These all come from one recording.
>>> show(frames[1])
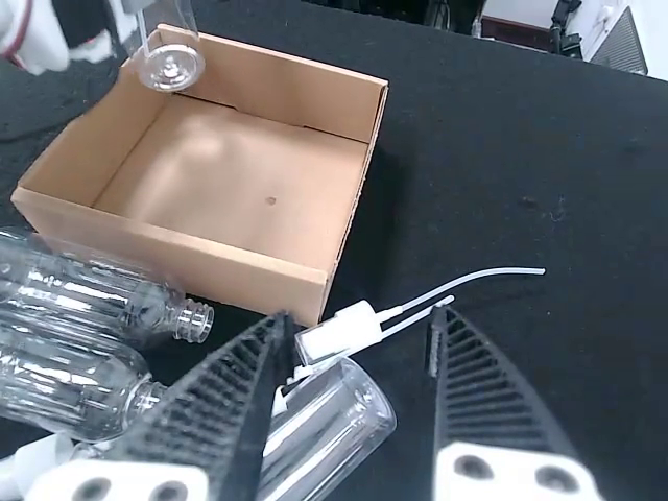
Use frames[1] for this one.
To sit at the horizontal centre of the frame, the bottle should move right.
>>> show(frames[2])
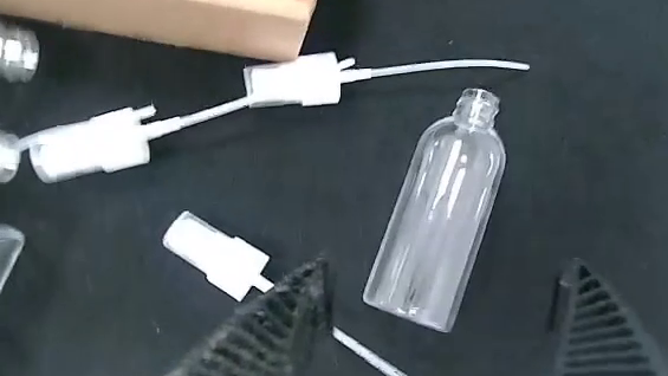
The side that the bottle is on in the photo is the right.
